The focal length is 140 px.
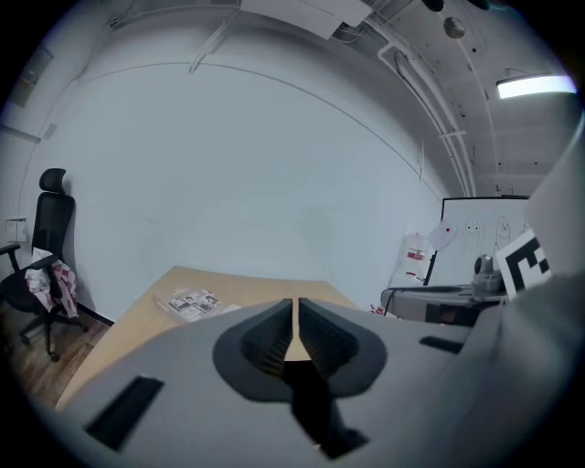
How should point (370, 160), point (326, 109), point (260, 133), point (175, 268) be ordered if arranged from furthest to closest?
point (370, 160), point (326, 109), point (260, 133), point (175, 268)

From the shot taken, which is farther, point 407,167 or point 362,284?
point 407,167

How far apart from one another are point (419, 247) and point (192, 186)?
1992mm

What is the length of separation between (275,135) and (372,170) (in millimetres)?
862

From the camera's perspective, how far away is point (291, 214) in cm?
84.3

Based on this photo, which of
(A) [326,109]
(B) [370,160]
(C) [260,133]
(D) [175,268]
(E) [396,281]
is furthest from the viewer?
(E) [396,281]

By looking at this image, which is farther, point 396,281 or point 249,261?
point 396,281

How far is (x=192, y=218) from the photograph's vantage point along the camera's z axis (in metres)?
0.649

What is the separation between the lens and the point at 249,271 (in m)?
0.791

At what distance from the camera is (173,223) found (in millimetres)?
612

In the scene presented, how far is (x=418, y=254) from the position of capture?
1.143m

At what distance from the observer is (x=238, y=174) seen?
2.318 feet

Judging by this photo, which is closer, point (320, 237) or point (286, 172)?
point (286, 172)

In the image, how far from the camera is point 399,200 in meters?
1.241

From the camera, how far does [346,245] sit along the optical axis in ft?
3.351

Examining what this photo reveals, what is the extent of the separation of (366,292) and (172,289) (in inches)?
57.34

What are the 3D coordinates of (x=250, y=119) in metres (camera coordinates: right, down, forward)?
(-0.257, -0.692, 0.680)

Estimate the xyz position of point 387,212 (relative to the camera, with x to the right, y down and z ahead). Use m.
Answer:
(0.906, -0.193, 1.170)

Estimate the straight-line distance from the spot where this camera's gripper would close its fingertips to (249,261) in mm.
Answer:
736

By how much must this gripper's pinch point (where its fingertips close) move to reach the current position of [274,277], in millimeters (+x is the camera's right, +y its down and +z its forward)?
(-124, 233, 736)

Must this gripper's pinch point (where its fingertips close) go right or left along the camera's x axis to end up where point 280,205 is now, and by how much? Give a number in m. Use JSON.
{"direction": "left", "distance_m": 0.085}

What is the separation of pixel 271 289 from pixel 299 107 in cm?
119.5

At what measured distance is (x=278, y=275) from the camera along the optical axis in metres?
0.856

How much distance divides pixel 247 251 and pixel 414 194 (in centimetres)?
197.5

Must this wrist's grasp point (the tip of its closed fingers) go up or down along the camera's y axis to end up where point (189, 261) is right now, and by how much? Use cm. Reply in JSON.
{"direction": "down", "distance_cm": 11.3}

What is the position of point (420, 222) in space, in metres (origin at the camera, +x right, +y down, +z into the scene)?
(1.725, -0.135, 1.477)

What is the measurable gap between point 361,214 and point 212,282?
3.684ft
